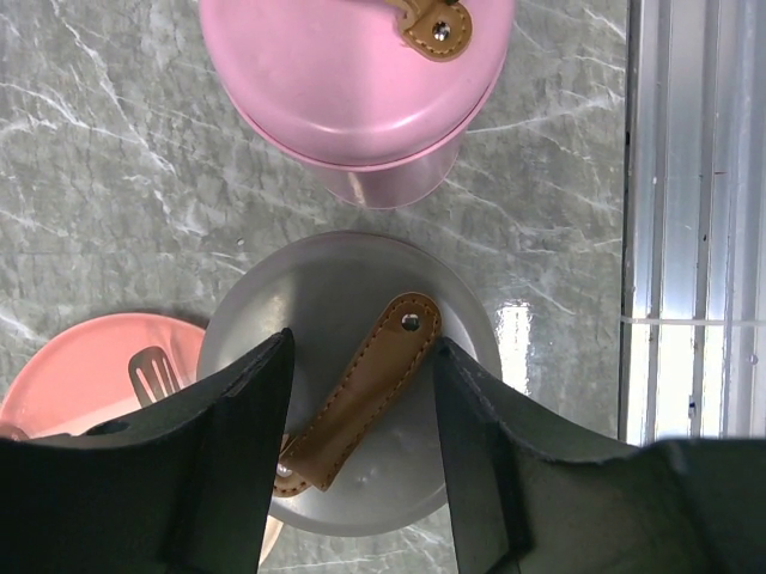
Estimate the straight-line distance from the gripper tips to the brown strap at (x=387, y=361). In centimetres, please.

0.9 centimeters

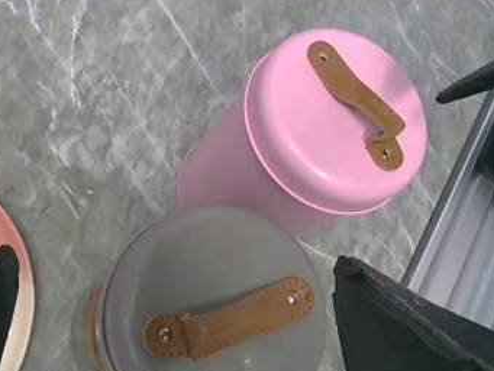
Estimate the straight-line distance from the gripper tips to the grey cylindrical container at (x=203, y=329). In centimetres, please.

9.8 centimeters

